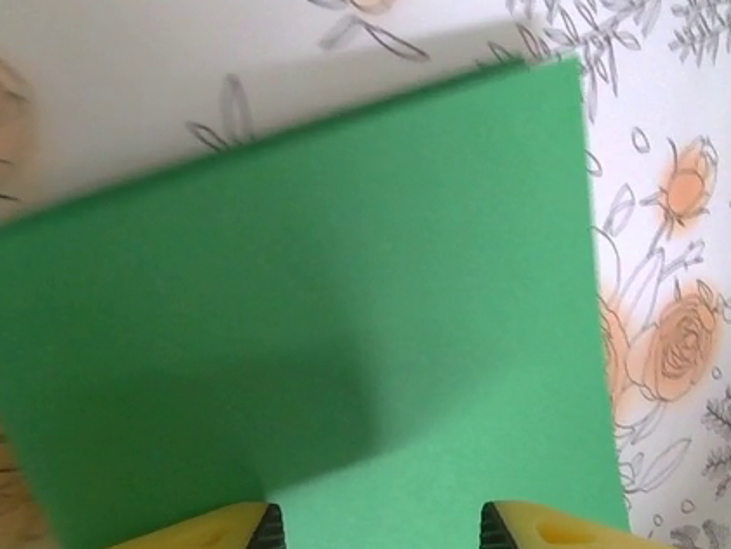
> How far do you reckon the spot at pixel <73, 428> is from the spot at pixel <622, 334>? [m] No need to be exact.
Straight-line distance, the spot at pixel <73, 428> to the spot at pixel <622, 334>: 0.11 m.
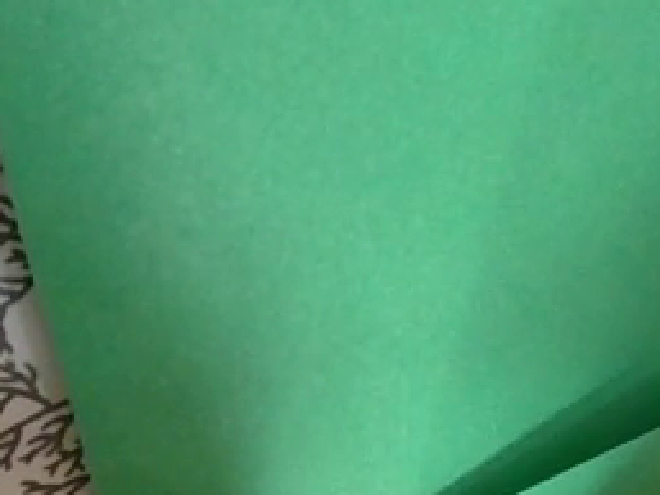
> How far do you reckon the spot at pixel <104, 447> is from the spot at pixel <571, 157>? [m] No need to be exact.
Straight-line distance, the spot at pixel <104, 447> to the spot at pixel <571, 157>: 0.05 m.
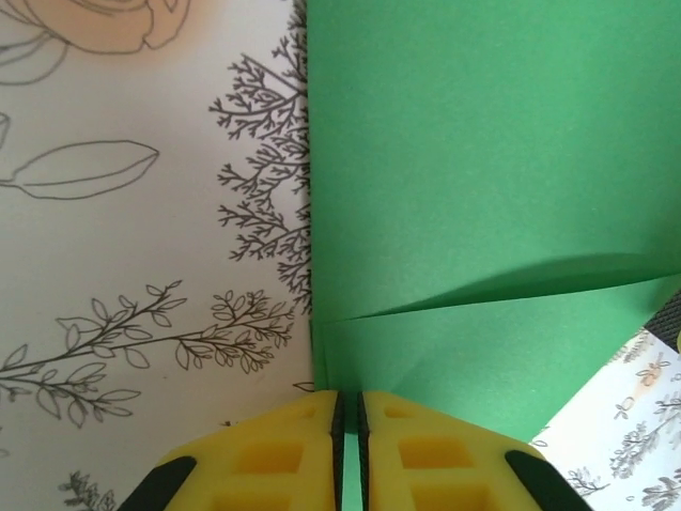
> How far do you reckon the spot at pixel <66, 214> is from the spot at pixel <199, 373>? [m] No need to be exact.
Straight-line distance, the spot at pixel <66, 214> to the spot at pixel <199, 373>: 0.04 m.
